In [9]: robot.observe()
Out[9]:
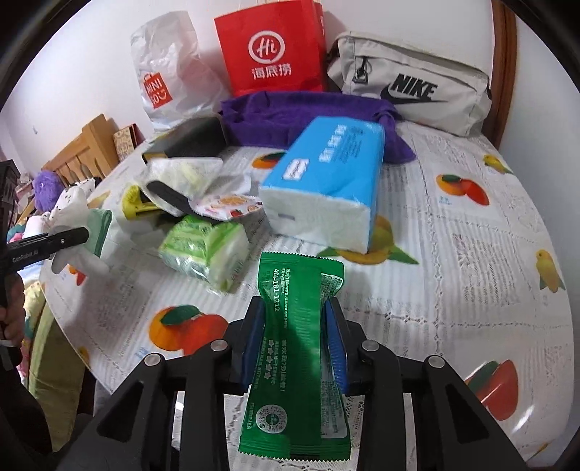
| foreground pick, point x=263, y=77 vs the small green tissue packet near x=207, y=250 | The small green tissue packet near x=207, y=250. |
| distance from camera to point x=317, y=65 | 37 cm. |
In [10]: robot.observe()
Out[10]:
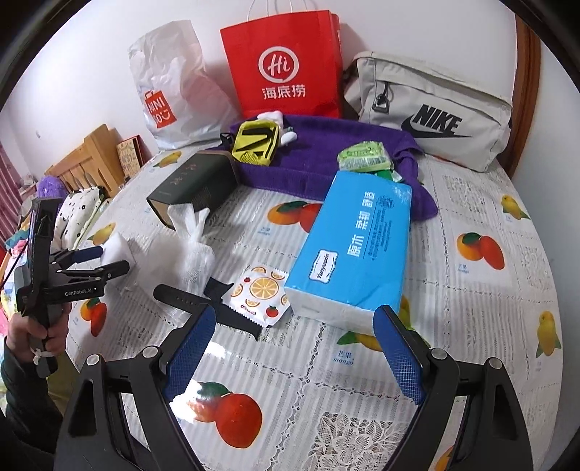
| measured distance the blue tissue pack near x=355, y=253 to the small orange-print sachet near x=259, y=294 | 10 cm. |
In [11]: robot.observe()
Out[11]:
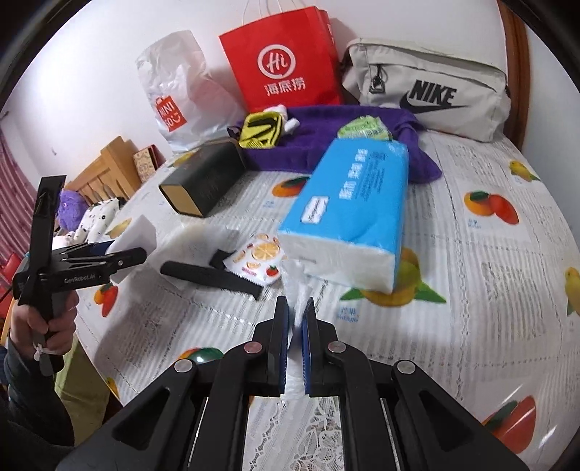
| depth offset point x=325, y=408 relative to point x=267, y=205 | -15 cm. |
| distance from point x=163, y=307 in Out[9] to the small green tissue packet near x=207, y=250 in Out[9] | 7 cm. |
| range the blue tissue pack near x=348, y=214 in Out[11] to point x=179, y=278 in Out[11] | 19 cm. |
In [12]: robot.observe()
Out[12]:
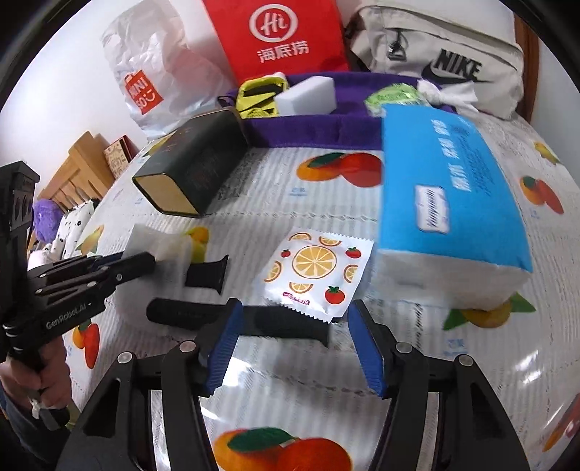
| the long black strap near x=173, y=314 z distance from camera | 14 cm. |
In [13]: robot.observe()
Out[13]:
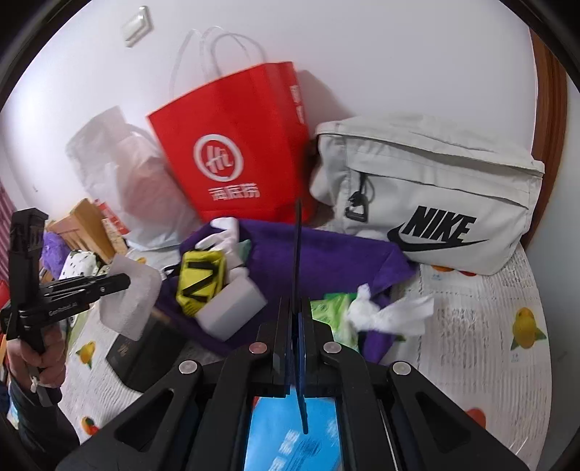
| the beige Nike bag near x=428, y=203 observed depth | 22 cm. |
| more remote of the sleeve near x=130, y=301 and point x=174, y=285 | Point x=174, y=285. |
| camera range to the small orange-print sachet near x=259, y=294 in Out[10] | 21 cm. |
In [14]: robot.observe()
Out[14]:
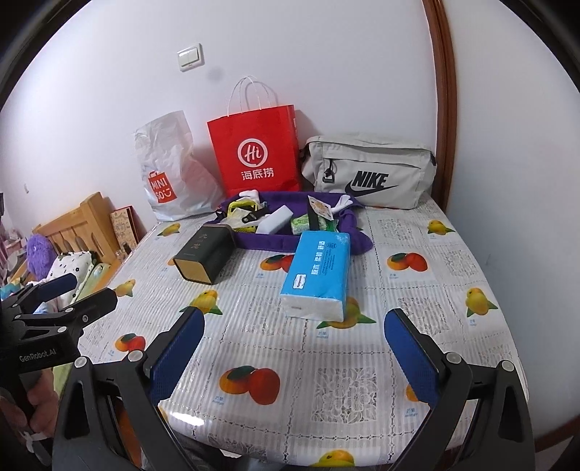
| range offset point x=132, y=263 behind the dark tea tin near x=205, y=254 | 11 cm. |
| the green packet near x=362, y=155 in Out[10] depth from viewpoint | 28 cm. |
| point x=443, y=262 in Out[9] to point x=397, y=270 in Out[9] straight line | 5 cm. |
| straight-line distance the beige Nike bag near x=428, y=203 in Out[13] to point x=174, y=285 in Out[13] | 37 cm. |
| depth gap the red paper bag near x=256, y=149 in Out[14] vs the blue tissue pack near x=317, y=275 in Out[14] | 24 cm. |
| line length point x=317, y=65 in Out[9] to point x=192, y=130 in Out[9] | 31 cm. |
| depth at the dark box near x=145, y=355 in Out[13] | 21 cm. |
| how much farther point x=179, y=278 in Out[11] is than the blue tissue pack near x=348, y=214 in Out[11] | 7 cm. |
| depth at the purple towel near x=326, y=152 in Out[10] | 36 cm. |
